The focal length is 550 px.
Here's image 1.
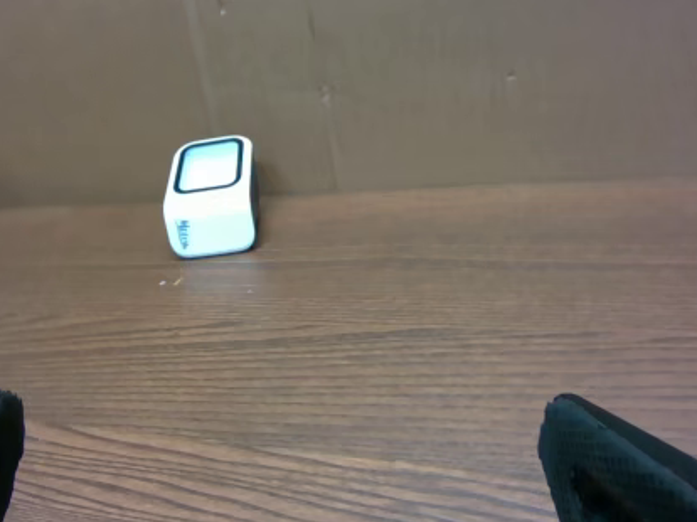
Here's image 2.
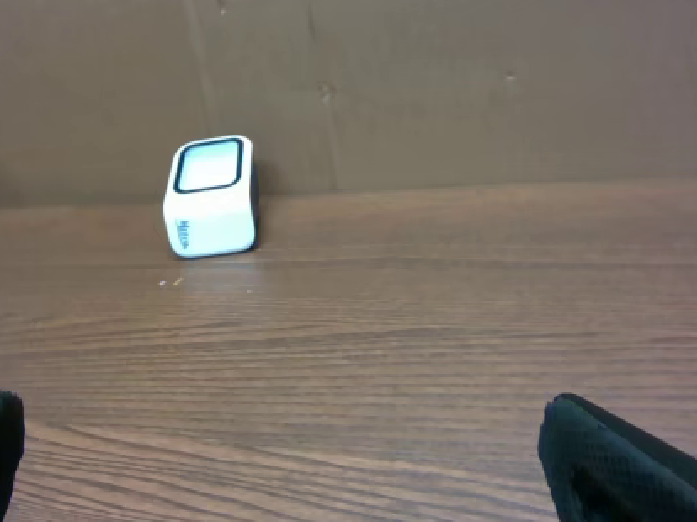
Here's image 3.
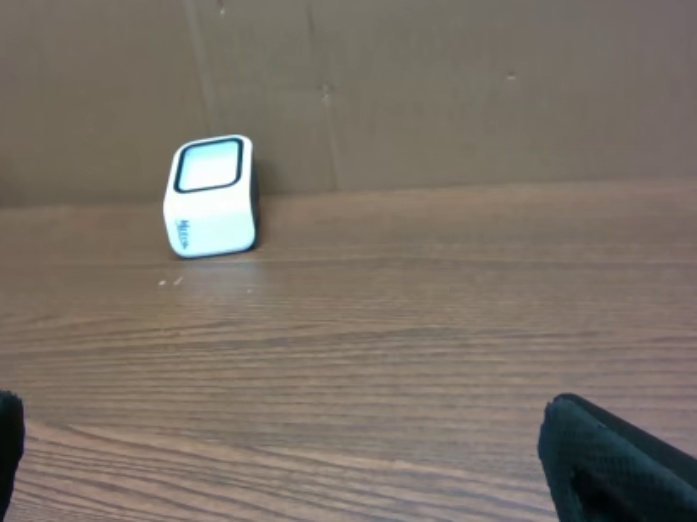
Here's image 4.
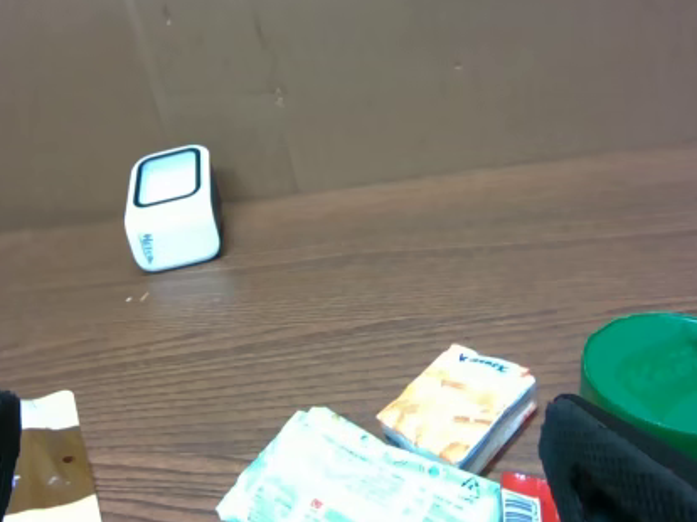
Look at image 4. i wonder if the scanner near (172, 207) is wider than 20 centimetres No.
